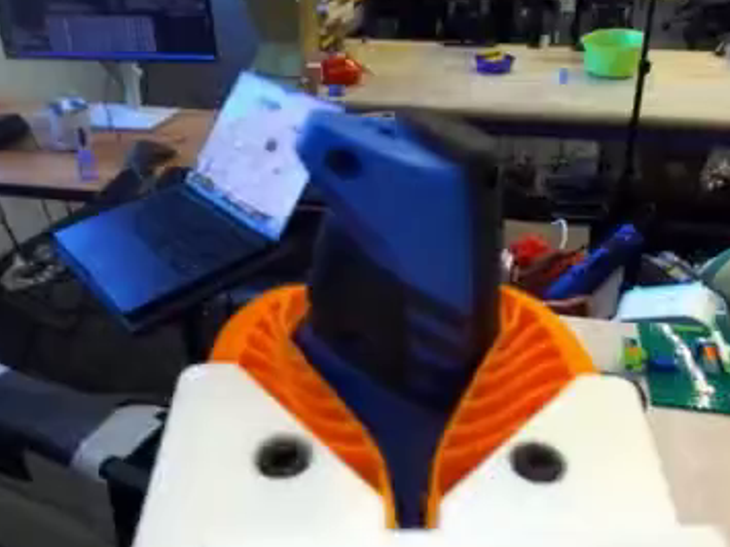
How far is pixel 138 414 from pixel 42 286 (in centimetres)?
254.1

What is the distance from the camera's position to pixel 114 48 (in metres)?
1.90

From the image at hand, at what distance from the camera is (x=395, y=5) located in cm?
434.0

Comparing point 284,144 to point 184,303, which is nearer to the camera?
point 184,303

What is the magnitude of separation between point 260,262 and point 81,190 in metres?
0.69

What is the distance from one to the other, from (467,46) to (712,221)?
121.6 centimetres

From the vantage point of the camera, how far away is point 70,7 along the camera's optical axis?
6.152 feet

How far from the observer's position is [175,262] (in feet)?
3.46

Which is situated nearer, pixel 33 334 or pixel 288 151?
pixel 288 151

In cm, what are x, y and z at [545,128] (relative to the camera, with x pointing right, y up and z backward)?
(52.7, 42.3, -216.0)

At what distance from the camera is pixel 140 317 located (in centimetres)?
95.7

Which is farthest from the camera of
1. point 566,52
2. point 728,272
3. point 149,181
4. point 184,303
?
point 566,52

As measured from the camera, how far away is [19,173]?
64.93 inches

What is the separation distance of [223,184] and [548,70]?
65.72 inches

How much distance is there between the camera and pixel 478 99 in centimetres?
223.5

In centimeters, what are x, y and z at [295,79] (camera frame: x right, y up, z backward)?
(-22.0, 61.6, -236.3)

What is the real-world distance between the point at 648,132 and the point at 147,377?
1.64m

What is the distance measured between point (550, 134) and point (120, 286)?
4.941ft

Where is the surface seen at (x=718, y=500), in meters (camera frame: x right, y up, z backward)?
(0.306, -0.196, -0.648)

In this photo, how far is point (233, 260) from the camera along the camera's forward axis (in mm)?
1051

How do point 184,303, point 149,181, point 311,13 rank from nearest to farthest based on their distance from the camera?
point 184,303
point 149,181
point 311,13

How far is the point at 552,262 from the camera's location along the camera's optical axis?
1189mm
